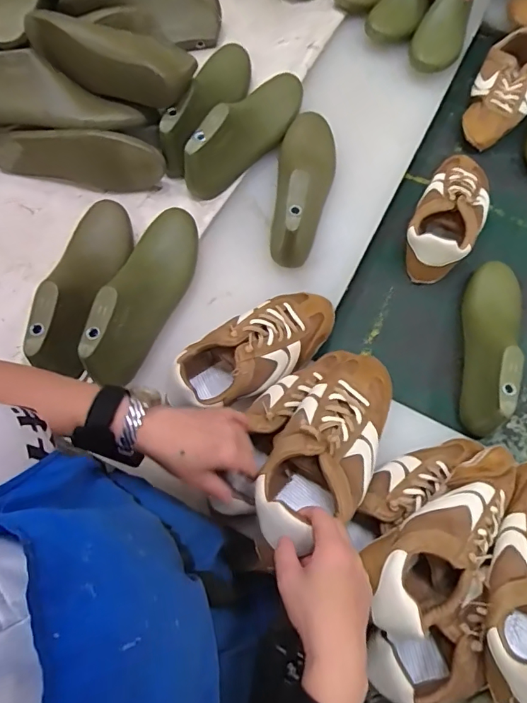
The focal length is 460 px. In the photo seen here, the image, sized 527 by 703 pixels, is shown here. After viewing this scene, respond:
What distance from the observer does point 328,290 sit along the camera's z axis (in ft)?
2.323

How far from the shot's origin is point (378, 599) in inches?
16.97

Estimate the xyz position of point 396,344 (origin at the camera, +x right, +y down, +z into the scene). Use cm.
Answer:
(20.4, -1.1, 71.2)

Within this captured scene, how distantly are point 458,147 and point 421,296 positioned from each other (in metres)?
0.334

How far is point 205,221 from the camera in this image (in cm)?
71.9

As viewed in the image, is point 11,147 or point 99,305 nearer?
point 99,305

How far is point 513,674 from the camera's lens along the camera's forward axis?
16.70 inches

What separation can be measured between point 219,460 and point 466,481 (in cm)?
27.3

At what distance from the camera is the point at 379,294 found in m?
0.740

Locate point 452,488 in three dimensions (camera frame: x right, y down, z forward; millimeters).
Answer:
(207, 150, 508)

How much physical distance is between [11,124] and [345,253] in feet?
1.756

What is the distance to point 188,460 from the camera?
42.8 centimetres

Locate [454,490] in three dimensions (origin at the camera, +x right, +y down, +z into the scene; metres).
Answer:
(0.206, 0.149, 0.499)

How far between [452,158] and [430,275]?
0.238m

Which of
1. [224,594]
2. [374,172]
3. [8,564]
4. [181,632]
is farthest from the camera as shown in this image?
[374,172]

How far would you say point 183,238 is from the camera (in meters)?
0.669

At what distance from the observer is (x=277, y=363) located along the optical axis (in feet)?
1.912

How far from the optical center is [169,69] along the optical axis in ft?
2.146

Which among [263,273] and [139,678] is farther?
[263,273]

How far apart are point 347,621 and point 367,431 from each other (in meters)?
0.219

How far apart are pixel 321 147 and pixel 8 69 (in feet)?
1.511

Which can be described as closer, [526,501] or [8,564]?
[8,564]

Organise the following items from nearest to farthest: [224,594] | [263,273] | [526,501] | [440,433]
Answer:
[224,594] < [526,501] < [440,433] < [263,273]
